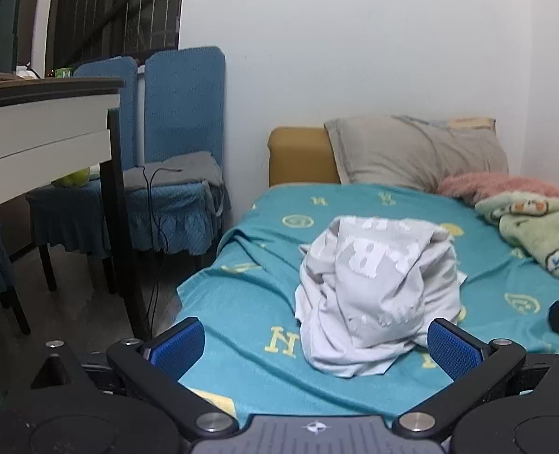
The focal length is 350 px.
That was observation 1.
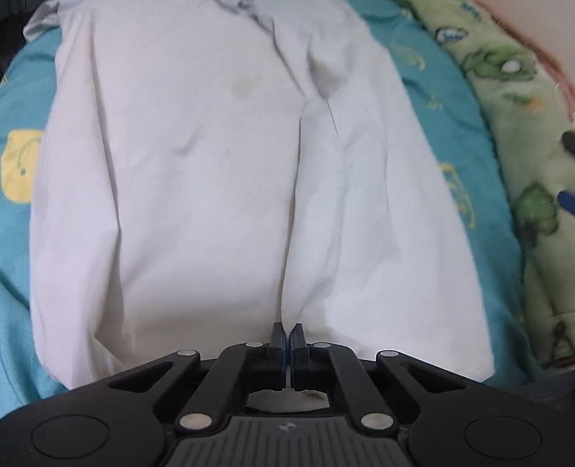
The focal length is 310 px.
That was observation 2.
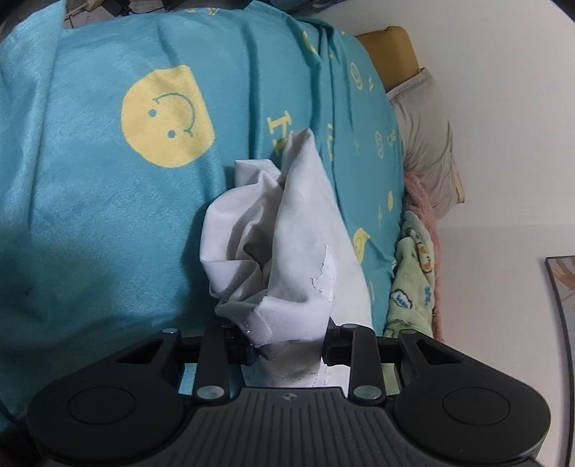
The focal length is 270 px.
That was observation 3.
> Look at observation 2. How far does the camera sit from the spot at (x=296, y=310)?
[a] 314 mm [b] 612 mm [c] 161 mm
[c]
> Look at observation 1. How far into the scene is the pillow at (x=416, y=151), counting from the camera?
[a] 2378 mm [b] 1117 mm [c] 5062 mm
[b]
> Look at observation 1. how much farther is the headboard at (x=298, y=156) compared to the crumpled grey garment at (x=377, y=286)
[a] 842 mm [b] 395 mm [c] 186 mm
[a]
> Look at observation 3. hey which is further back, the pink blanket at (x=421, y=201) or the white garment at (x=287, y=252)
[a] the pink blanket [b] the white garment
[a]
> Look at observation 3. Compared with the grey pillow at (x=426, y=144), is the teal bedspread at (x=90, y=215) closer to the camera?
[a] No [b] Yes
[b]
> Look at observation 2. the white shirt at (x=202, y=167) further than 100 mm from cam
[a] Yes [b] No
[a]
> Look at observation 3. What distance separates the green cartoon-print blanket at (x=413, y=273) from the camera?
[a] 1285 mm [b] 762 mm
[b]
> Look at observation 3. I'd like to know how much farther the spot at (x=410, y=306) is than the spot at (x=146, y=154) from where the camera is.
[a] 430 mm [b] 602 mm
[b]
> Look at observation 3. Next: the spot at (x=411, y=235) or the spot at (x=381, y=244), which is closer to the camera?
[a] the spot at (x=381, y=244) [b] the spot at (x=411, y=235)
[a]
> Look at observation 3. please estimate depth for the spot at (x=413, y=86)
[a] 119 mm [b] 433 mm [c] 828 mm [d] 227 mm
[c]
